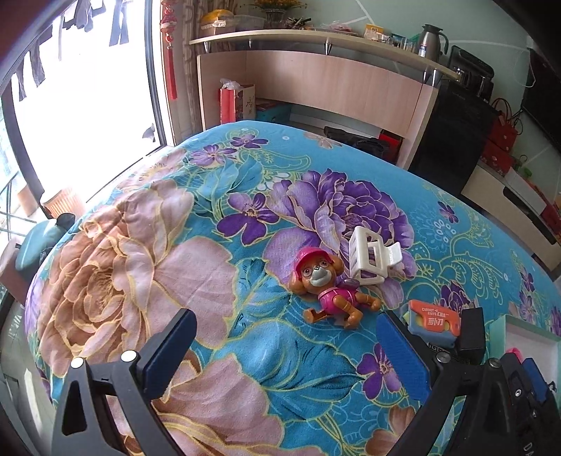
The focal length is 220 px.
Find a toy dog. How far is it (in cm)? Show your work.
Location: (316, 268)
Edges: (294, 260), (357, 325)
Span in pixels = √((357 − 294)² + (325 − 260)²) = 91 px
Physical span ≈ 7.1 cm
Depth = focal length × physical span / span in pixels = 220 × 7.1 / 91 = 17.2 cm
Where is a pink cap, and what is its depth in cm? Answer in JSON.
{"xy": [306, 252], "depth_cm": 17.1}
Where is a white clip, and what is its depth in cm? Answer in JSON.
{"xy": [363, 239], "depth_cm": 19.5}
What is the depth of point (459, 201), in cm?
30.2
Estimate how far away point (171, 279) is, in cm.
17.9
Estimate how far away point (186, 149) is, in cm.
32.3
